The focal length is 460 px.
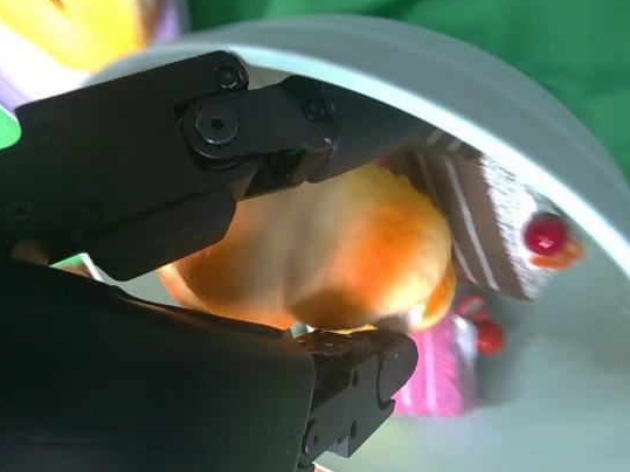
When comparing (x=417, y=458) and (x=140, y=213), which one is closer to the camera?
(x=140, y=213)

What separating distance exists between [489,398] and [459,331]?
1.65 inches

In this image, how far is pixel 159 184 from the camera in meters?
0.071

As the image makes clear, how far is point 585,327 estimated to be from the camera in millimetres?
163

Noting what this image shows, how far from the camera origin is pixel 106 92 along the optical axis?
0.069 m

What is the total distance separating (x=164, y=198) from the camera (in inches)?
2.81

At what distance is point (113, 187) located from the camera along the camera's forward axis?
0.068m

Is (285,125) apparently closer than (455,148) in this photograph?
Yes

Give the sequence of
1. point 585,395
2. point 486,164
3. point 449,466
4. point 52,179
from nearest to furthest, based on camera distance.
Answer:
1. point 52,179
2. point 486,164
3. point 585,395
4. point 449,466

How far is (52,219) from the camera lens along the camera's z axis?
0.065 meters

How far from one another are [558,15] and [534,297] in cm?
9.5

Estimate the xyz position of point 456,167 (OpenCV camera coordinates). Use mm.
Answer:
(44, -21, 141)

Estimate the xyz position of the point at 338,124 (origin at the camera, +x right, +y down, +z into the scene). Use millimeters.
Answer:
(4, -20, 84)

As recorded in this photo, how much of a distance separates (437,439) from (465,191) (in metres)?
0.129

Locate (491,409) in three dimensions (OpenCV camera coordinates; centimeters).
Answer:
(7.9, 7.7, 19.9)

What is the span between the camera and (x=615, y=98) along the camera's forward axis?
0.148m

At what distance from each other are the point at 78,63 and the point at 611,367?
0.241 m

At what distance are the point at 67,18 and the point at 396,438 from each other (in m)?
0.234

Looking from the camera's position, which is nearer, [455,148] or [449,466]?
[455,148]

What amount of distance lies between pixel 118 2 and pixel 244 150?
5.03 inches

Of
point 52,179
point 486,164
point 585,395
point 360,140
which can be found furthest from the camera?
point 585,395

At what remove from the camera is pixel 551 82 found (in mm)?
153

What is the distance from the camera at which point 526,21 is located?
145 mm
